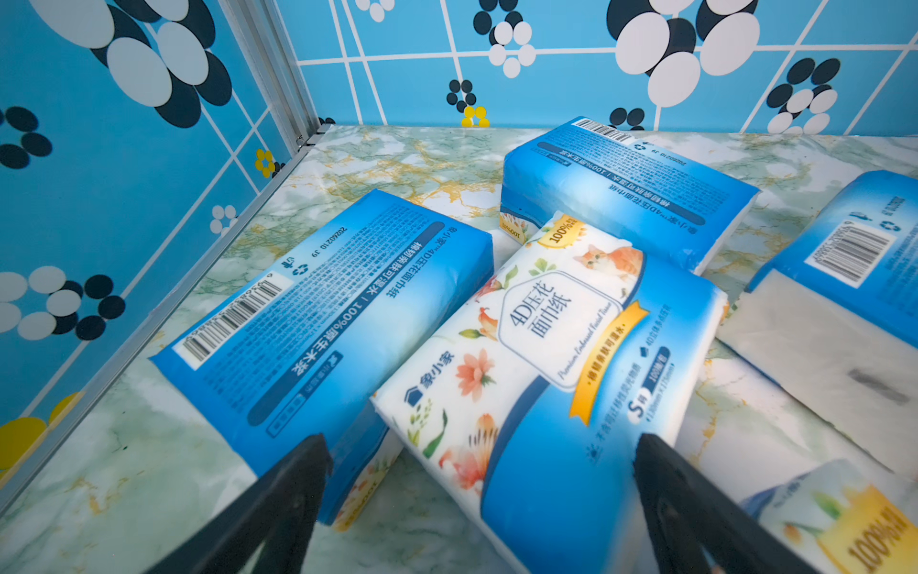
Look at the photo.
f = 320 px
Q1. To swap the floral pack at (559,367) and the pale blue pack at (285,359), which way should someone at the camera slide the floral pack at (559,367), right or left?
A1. left

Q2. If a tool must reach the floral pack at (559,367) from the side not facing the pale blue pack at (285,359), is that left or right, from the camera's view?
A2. right

